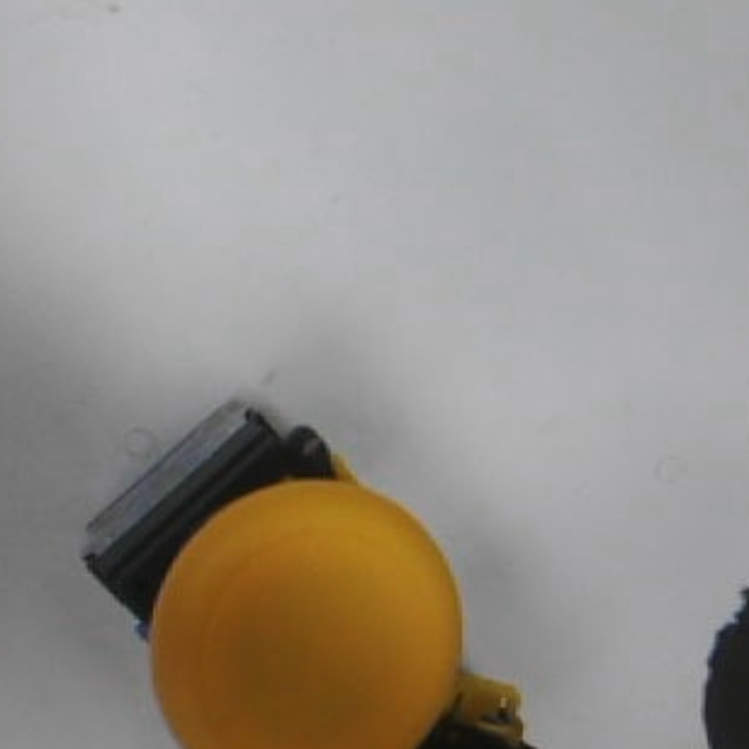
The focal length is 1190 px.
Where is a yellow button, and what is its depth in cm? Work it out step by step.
Pixel: (305, 618)
Edges: (151, 642), (460, 642)
Size in pixels = 460 - 151 = 309 px
True size ≈ 3.8 cm
Distance from the camera = focal length · true size / size in pixels = 1190 · 3.8 / 309 = 14.6 cm
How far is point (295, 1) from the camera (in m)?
0.21
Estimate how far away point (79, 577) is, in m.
0.21
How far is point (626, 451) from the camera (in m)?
0.23
